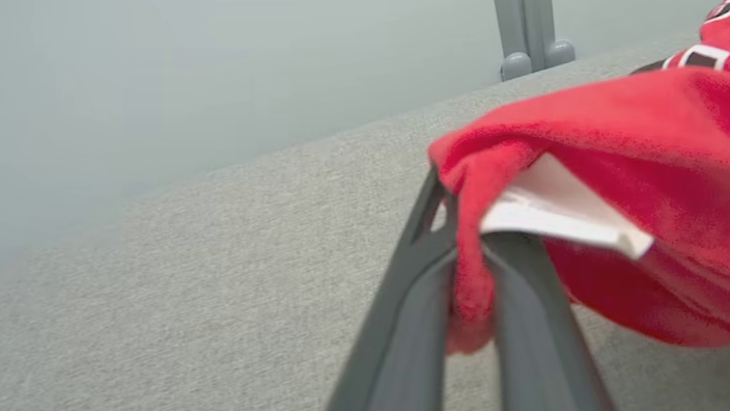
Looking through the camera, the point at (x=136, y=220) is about 37 cm away.
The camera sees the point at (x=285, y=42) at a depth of 60 cm.
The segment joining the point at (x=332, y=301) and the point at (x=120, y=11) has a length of 48 cm.
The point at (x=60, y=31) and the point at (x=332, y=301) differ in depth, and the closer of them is the point at (x=332, y=301).
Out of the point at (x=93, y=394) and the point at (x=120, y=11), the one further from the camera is the point at (x=120, y=11).
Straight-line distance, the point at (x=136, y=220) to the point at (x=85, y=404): 14 cm.
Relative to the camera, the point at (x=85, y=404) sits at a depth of 26 cm.
